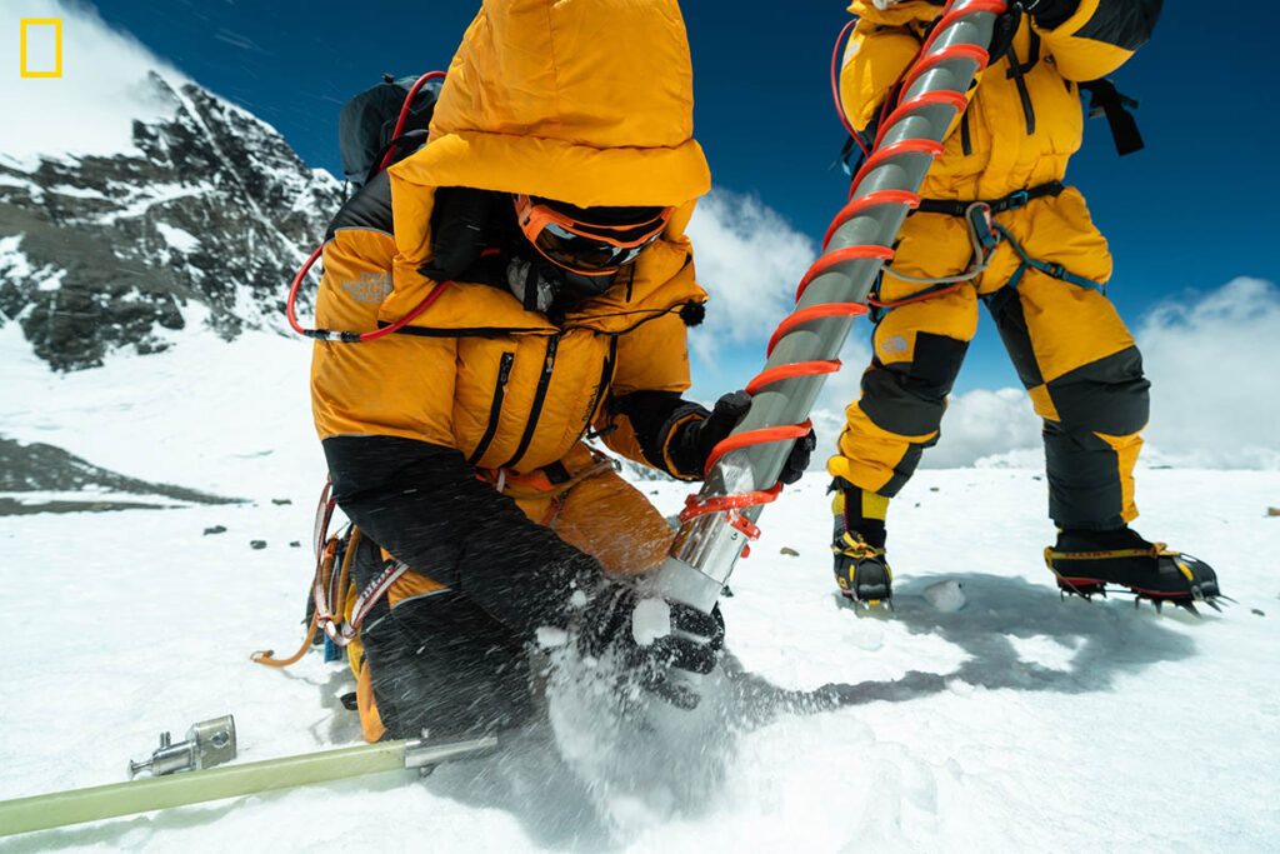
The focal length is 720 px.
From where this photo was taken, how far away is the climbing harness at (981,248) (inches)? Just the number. 53.1
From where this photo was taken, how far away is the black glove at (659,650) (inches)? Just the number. 32.0
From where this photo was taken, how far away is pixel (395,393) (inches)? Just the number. 37.0
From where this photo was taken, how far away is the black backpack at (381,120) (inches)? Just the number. 42.9
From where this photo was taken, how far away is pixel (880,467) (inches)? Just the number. 58.6
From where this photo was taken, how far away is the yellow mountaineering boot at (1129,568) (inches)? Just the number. 50.6
